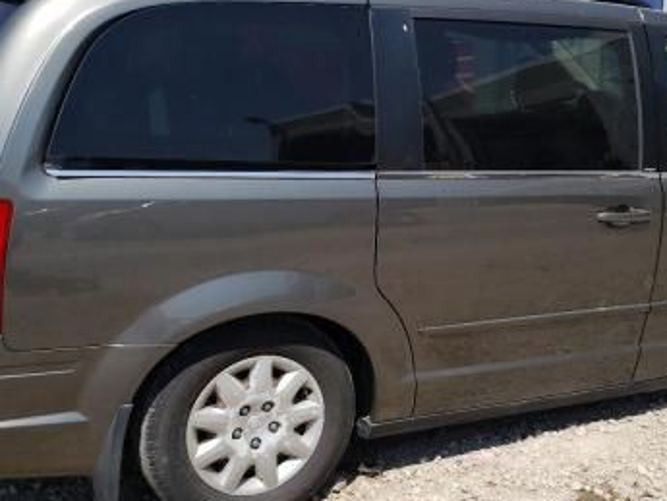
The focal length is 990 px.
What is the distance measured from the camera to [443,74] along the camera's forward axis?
358 centimetres

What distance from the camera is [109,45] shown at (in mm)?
3098

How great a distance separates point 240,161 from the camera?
3.25 meters

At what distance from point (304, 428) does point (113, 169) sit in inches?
45.4

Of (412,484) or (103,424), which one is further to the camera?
(412,484)

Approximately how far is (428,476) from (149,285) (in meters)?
1.47

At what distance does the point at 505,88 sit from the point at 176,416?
1695 mm

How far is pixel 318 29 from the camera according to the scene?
3.41m

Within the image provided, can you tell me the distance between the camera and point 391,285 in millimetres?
3508

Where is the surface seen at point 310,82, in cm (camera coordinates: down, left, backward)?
(-57, 8, -336)

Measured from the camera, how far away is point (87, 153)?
3051 millimetres

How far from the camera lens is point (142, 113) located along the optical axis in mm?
3125

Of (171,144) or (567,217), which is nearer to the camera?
(171,144)

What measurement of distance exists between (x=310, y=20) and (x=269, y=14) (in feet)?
0.49

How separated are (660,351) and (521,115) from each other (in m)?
1.27

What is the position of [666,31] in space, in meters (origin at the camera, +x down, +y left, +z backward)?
(-0.92, -1.39, -4.09)

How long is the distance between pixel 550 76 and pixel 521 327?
986 mm

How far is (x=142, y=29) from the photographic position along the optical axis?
3.15 metres

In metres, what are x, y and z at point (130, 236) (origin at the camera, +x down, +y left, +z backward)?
(-0.04, 0.61, -3.07)

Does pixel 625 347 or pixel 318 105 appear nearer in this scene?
pixel 318 105

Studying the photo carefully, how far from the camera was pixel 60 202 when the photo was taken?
9.80 ft
